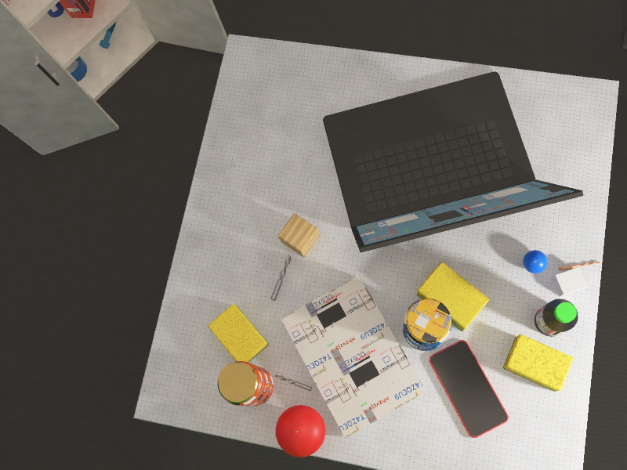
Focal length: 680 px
Q1. Does the point at (218, 86) or the sponge at (454, 294) sit farther from the camera? Reply in plain English.
A1. Depth comparison of the point at (218, 86) and the sponge at (454, 294): the farther is the point at (218, 86).

Q2. What's the distance to the point at (107, 361) from the camera position? Reply in plain English.
A2. Along the camera's viewing axis, the point at (107, 361) is 204.9 centimetres out.

Q3. Give the 3D distance separating the sponge at (454, 294) and the ball at (534, 262). Reply in plain English.
A3. The vector from the sponge at (454, 294) to the ball at (534, 262) has a length of 14.5 centimetres.

